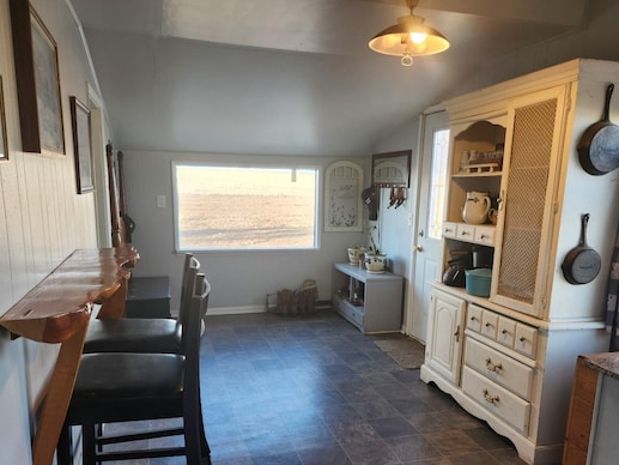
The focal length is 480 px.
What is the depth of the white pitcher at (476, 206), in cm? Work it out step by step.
Opposite edges: (475, 191), (475, 225)
Physical span ≈ 21.6 cm
Span in the image = 225 - 191 = 34 px
Depth = focal length * physical span / span in the image = 480 * 21.6 / 34 = 304.9 cm
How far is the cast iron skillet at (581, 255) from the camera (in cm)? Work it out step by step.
Opposite edges: (589, 215), (563, 277)
Physical span ≈ 33.4 cm
Span in the image = sqrt((589 - 563)^2 + (277 - 215)^2) = 67 px
Depth = focal length * physical span / span in the image = 480 * 33.4 / 67 = 239.3 cm
